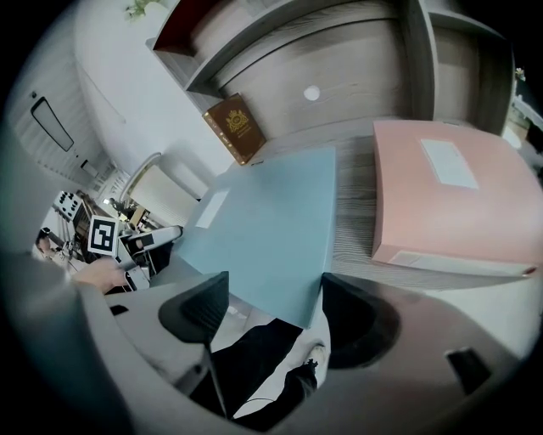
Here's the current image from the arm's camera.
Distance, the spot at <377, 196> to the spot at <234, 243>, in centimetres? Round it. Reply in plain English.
Estimated: 19 centimeters.

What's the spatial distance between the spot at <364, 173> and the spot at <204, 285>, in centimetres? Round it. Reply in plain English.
Close to 26 centimeters.

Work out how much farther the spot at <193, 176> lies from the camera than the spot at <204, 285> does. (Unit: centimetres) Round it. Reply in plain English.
The spot at <193, 176> is 102 centimeters farther back.

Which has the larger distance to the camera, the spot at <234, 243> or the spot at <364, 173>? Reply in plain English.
Looks like the spot at <364, 173>.

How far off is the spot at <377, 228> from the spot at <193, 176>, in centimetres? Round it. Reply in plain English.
About 135 centimeters apart.

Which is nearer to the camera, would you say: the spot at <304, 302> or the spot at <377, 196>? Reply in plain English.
The closer one is the spot at <304, 302>.

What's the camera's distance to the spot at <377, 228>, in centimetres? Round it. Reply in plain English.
Approximately 12 centimeters.

